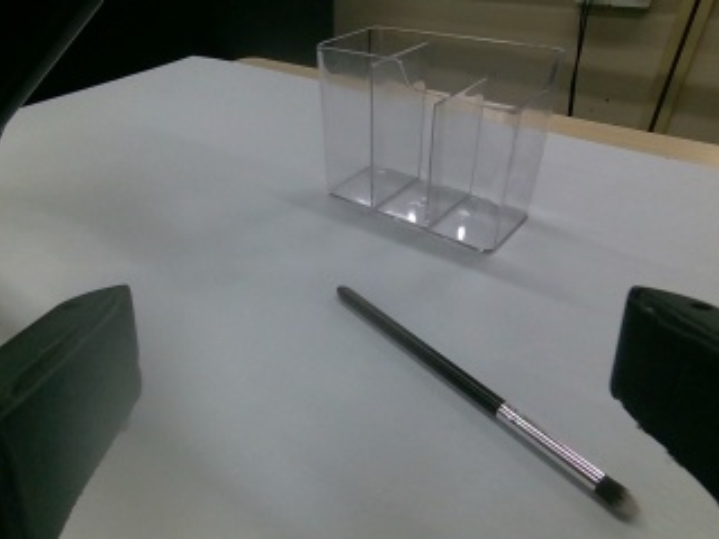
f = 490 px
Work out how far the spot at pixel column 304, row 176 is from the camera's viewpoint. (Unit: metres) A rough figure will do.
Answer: About 0.37m from the camera.
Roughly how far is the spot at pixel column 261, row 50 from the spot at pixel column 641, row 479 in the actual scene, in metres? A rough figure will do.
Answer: 1.24m
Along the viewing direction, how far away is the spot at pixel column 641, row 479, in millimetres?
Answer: Close to 178mm.
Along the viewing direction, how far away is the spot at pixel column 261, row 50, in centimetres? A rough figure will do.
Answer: 119cm, roughly.
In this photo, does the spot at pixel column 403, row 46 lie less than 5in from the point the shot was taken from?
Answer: No.
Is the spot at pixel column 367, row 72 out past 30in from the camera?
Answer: No.
